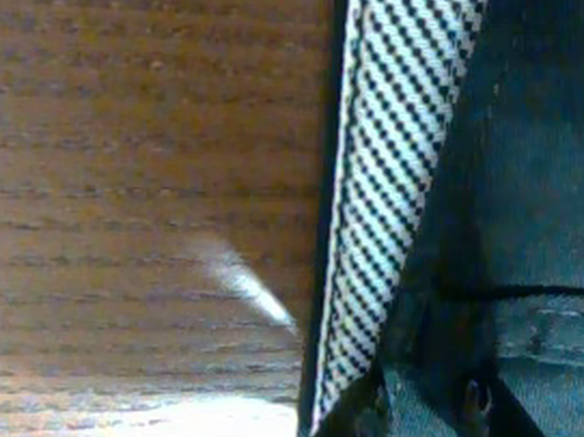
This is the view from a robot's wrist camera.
**I want to know how far the surface at 270,218 is from the camera. Give it in cm. A rough figure will do.**
9 centimetres

**what is distance of the surface at 341,240 to the camera
Give it in cm. A rough figure will do.**
9 centimetres

**What's the distance from my viewpoint to the surface at 464,379 in cm? A rough figure will do.**
10 centimetres

**How distant is the surface at 270,218 from the surface at 464,379 in cm? A rough figure will do.**
4 centimetres

